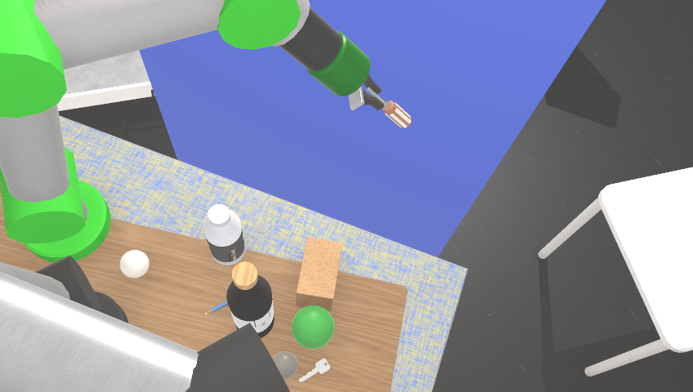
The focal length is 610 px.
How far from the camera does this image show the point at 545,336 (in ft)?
6.162

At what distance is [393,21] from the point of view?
946mm

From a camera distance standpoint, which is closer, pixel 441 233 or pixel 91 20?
pixel 91 20

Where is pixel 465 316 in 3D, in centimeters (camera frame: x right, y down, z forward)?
(36.5, 37.0, 188.3)

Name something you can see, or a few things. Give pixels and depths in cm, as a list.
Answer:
- key (318, 368): 91.5 cm
- ball (313, 327): 88.1 cm
- box (319, 273): 90.7 cm

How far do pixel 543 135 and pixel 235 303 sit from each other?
1.670 meters

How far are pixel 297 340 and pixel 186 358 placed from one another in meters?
0.502

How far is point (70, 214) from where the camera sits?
2.764 ft

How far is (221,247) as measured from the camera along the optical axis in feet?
2.947

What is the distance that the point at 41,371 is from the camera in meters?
0.370

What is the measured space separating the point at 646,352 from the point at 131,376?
1.470 m

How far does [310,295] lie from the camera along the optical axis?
0.893 metres

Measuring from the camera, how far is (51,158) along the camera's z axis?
0.754 m

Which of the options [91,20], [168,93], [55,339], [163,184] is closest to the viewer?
[55,339]

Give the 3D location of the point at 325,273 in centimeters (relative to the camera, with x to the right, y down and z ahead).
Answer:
(-3.1, 11.4, 90.8)

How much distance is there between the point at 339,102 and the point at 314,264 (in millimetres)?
398

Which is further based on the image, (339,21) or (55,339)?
(339,21)

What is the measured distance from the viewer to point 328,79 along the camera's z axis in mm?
844
